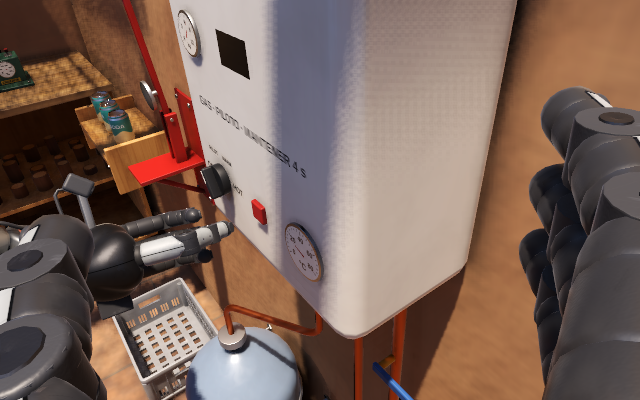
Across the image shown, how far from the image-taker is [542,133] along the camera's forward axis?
414mm

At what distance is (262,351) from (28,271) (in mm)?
1100

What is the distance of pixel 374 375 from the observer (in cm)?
91.9

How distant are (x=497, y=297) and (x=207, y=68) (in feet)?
1.415

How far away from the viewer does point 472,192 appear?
1.538 ft

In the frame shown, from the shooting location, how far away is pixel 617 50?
0.339 metres

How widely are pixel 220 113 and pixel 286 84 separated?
0.169m

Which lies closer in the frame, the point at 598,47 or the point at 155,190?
the point at 598,47

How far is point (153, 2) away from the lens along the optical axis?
1.171 metres

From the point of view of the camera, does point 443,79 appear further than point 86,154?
No

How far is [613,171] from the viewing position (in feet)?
0.268

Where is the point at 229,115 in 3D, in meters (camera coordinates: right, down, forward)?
(-0.099, -0.092, 0.489)

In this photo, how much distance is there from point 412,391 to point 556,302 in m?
0.772

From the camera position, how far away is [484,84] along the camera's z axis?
39.4 cm

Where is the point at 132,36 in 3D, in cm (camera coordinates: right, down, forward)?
(-61.6, -53.7, 147.0)

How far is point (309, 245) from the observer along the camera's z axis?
1.424 feet

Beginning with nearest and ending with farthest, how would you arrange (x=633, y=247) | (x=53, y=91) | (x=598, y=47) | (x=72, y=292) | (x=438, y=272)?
(x=633, y=247) < (x=72, y=292) < (x=598, y=47) < (x=438, y=272) < (x=53, y=91)

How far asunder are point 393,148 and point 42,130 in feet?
8.187

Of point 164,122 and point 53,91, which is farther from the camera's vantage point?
point 53,91

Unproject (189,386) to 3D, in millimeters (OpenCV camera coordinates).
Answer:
(-333, 476, 1142)

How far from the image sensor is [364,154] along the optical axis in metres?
0.344

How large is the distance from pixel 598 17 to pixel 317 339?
3.087 feet

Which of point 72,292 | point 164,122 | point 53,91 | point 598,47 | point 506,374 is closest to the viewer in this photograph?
point 72,292
